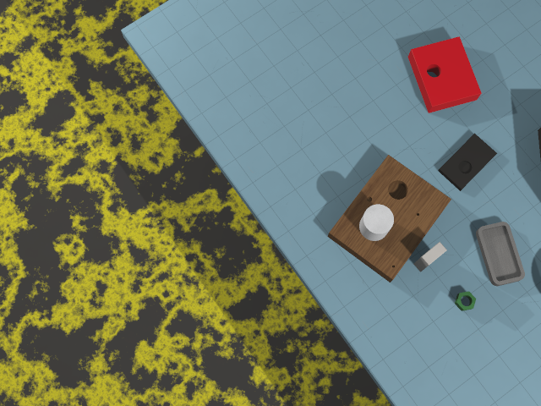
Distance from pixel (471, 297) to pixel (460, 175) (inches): 7 in
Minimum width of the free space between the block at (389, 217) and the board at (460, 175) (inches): 1 in
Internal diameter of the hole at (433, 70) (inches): 1 in
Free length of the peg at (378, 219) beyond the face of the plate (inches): 2 in
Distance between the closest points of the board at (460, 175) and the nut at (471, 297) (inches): 6 in
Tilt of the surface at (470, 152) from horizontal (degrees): 0°
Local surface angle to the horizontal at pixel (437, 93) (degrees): 0°
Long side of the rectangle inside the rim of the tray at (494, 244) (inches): 3 in
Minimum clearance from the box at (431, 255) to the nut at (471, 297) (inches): 2 in
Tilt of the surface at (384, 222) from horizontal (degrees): 0°
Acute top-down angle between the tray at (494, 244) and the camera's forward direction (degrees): 14°
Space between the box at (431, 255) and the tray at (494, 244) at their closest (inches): 3 in
